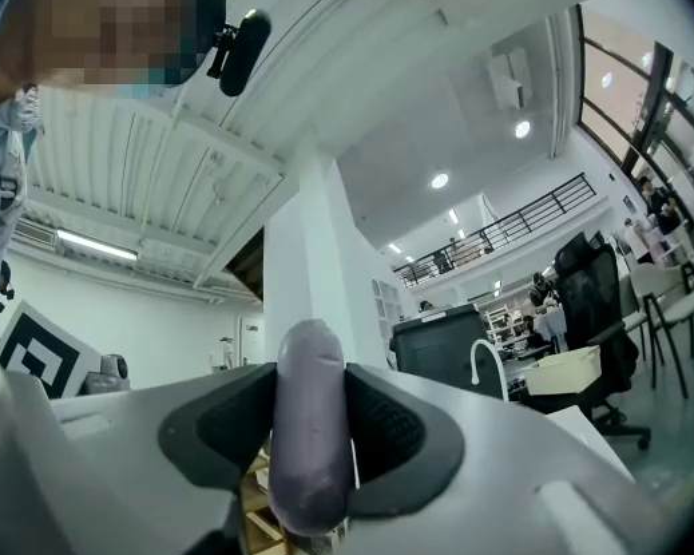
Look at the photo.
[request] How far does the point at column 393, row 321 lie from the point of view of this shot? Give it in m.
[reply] 2.700 m.
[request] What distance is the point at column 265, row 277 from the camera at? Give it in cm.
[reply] 177.0 cm.
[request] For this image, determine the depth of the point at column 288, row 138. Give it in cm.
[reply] 143.9 cm.
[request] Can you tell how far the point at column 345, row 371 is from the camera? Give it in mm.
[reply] 105 mm.
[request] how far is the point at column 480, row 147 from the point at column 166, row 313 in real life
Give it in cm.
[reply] 793.8 cm.
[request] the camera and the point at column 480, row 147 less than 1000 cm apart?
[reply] Yes.
